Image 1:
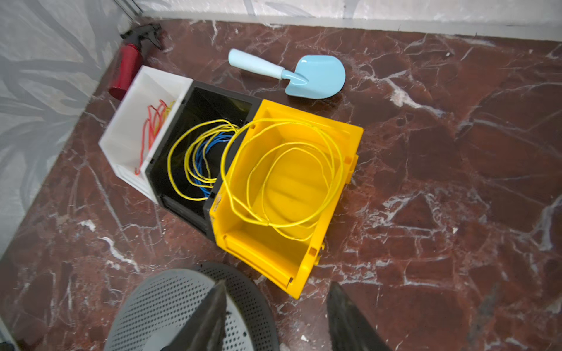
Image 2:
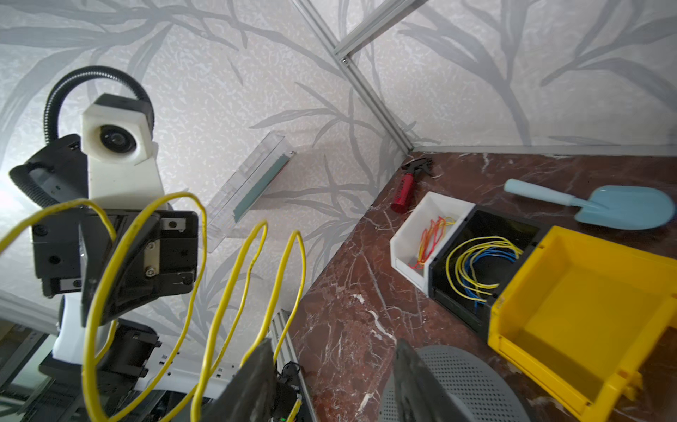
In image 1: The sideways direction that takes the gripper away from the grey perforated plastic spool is right.
